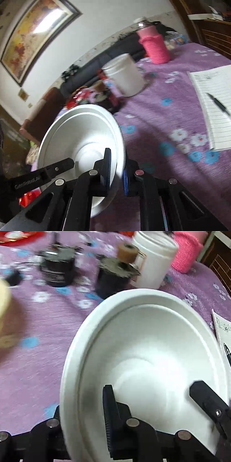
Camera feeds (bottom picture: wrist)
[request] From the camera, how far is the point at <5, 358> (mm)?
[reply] Approximately 171 mm
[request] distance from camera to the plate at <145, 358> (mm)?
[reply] Approximately 160 mm
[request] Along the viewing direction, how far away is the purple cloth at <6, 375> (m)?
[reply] Approximately 0.162 m
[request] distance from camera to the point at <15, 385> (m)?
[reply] Approximately 0.161 m
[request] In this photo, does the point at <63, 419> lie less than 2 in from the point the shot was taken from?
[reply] No
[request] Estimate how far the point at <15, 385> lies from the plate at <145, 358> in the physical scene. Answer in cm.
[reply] Approximately 14.4 cm
